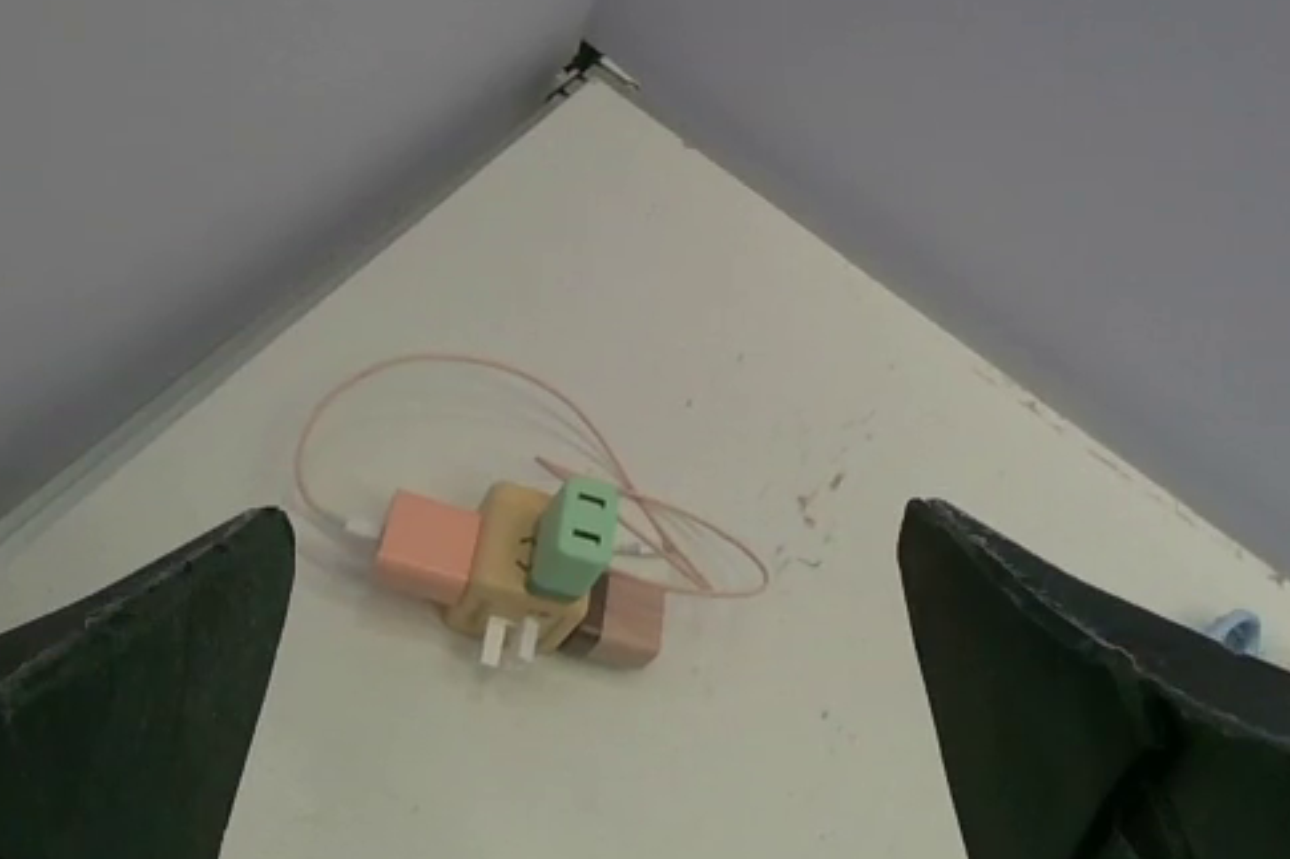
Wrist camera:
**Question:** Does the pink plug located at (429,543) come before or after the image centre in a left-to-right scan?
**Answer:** before

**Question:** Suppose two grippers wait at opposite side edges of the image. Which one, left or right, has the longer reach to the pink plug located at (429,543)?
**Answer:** right

